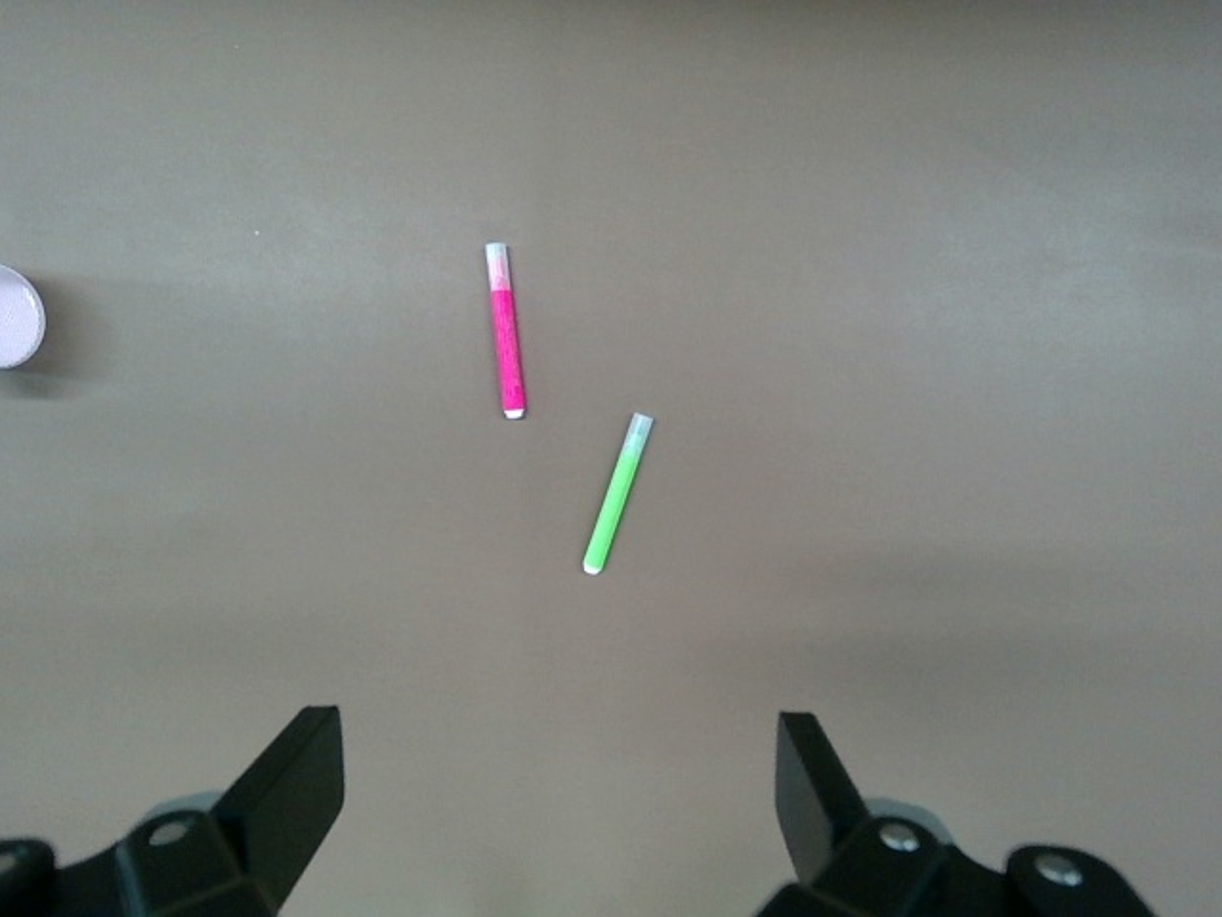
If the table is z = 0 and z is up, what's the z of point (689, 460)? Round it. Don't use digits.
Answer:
zero centimetres
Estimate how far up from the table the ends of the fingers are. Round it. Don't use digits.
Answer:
forty-three centimetres
